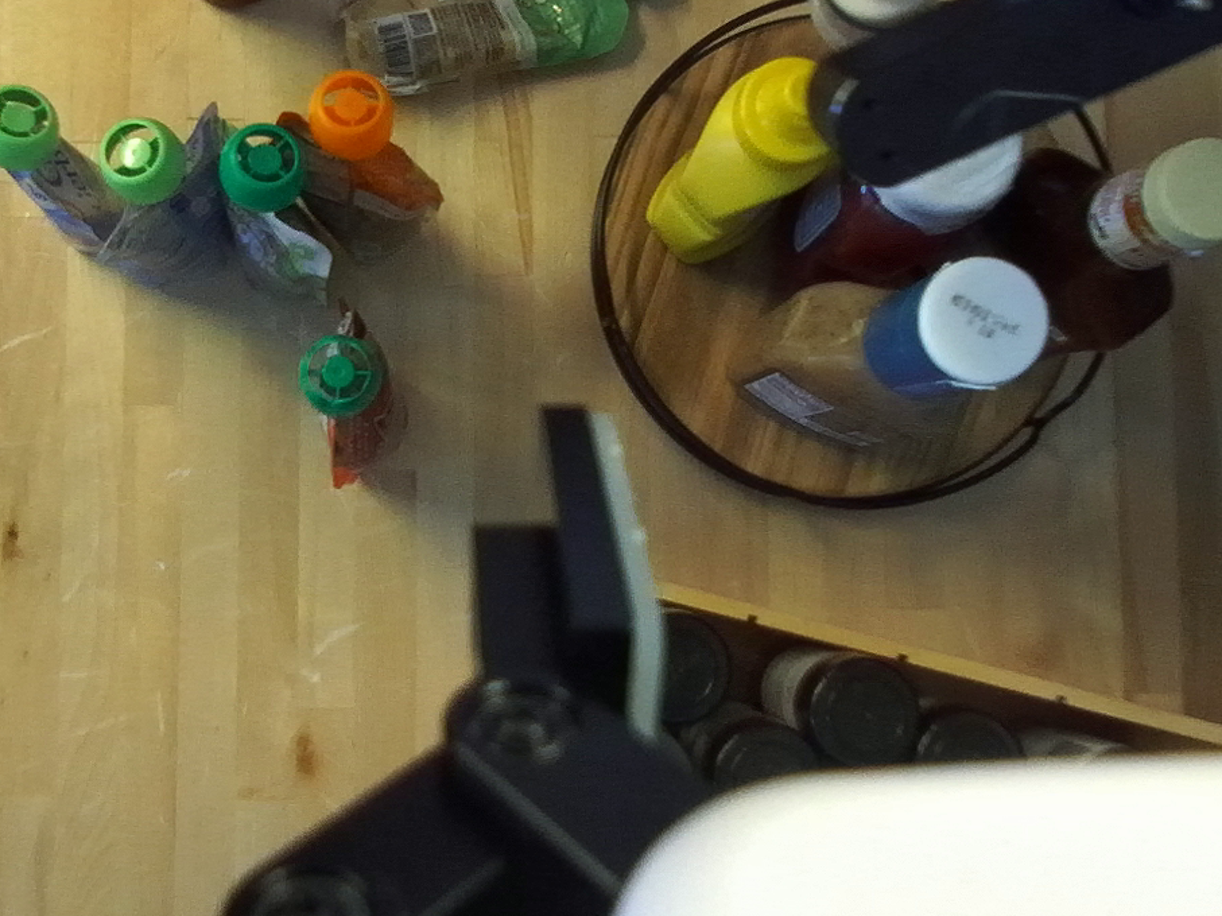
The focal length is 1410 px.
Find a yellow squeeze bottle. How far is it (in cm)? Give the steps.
Pixel: (753, 158)
Edge pixels: (709, 117), (777, 197)
Size in pixels = √((777 - 709)² + (197 - 117)²) = 105 px
Actual size ≈ 4.1 cm
Distance = focal length × actual size / size in pixels = 1410 × 4.1 / 105 = 55.1 cm
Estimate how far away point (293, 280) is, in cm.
61.3
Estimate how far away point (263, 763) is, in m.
0.668
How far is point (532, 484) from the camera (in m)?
0.680
